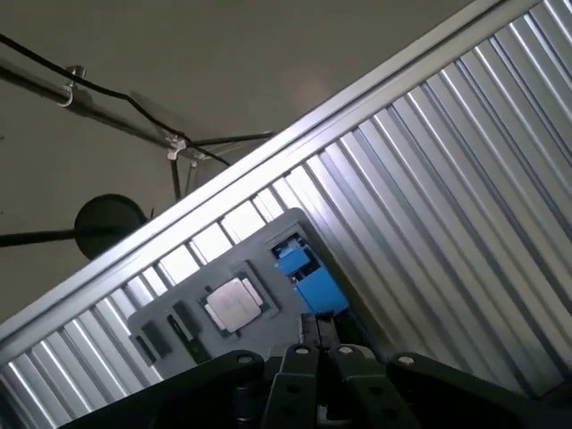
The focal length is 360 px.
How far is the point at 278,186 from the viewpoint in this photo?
35.1 cm

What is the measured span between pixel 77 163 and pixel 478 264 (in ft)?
4.02

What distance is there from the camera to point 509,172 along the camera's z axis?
34.7 centimetres

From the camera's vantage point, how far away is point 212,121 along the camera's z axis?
1.16 m

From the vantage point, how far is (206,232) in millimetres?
349

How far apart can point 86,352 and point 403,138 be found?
382 millimetres

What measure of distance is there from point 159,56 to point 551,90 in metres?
1.15

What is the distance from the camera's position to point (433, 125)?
1.150ft

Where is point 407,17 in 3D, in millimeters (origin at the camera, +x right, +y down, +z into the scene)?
(401, -668, 1158)

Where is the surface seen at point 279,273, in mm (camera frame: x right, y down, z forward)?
(-6, 52, 339)

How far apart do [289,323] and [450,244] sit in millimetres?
177

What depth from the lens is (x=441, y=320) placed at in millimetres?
349

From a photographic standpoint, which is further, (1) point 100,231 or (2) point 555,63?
(1) point 100,231

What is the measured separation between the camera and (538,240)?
13.64 inches

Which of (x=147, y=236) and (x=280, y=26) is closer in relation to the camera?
(x=147, y=236)

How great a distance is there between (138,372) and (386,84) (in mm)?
380

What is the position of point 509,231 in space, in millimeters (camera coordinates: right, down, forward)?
(222, 11, 347)

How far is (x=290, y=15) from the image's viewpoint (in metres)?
1.17

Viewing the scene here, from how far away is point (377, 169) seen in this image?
0.35 meters

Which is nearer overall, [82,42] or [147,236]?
[147,236]

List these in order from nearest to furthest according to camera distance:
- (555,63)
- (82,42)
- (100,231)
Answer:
1. (555,63)
2. (100,231)
3. (82,42)

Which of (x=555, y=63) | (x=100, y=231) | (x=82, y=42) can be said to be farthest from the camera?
(x=82, y=42)

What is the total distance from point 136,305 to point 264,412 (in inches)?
12.05
